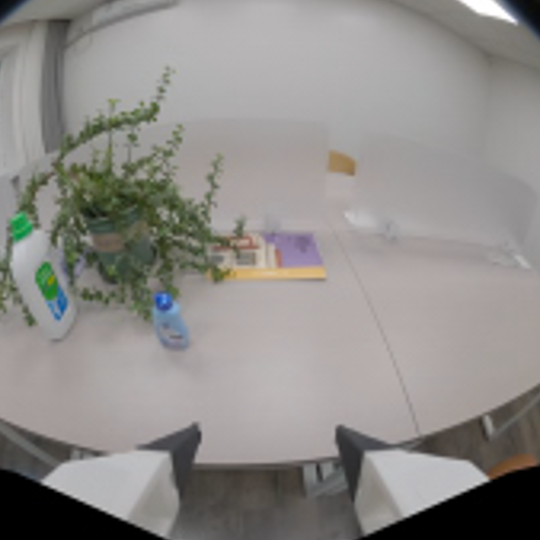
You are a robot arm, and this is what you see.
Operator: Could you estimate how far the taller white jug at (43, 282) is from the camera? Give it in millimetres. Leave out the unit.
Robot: 376
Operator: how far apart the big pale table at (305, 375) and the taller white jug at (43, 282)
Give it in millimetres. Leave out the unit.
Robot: 487
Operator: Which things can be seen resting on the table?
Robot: A leafy potted plant, a white bottle, a small blue bottle and a flat colourful book or booklet are on the table.
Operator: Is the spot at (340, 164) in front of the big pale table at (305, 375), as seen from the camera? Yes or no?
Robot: No
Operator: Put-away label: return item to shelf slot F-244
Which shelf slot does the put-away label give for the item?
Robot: F-244
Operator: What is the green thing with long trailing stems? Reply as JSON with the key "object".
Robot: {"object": "potted plant"}
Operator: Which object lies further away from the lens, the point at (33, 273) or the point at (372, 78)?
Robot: point at (372, 78)
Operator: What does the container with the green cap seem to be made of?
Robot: White plastic
